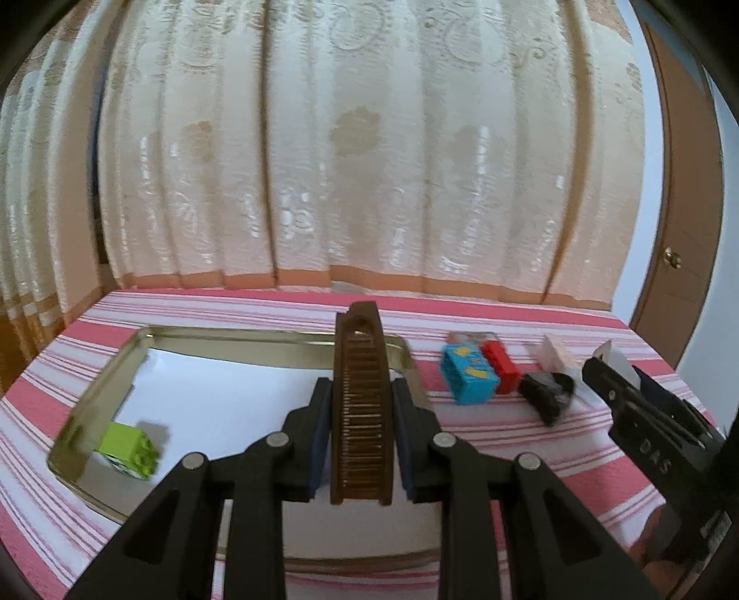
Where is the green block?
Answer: In the tray
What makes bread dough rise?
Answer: Yeast
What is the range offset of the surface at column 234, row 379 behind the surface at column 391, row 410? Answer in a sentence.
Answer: That's about 15.2 centimetres.
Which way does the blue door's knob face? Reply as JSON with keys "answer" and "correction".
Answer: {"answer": null, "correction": "The door is brown, not blue."}
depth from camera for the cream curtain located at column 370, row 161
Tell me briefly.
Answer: Close to 37.3 centimetres.
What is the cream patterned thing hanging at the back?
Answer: A curtain
